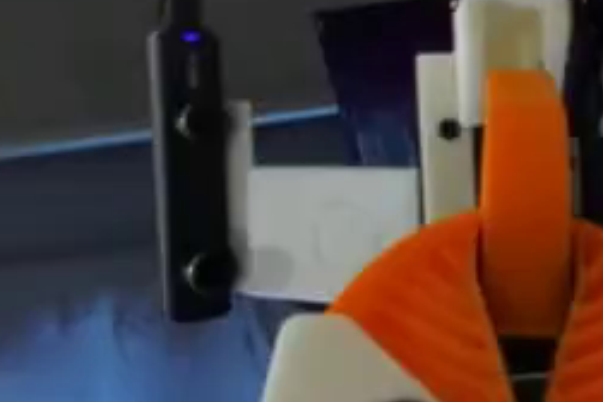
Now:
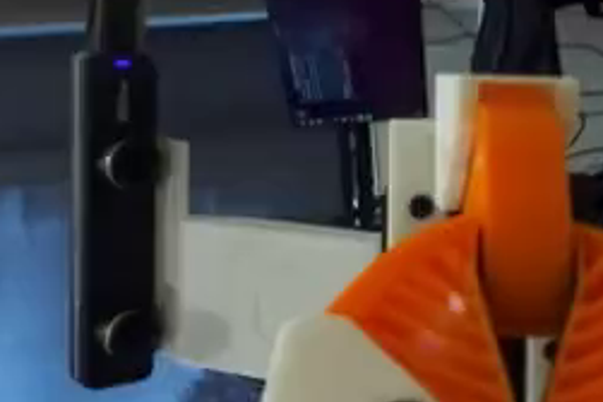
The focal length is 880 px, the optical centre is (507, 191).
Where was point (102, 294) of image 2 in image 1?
[183, 241]
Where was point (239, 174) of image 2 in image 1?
hidden
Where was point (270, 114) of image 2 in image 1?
hidden
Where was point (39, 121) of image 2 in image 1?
[128, 222]
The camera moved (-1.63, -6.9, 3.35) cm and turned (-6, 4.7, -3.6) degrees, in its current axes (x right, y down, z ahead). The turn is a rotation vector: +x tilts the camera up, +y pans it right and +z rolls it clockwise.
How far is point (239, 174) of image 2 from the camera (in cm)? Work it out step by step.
In image 1: hidden, so can't triangulate
Depth by eye: about 298.8 cm
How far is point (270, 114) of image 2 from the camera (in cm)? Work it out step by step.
In image 1: hidden, so can't triangulate
Depth by eye: about 310.8 cm
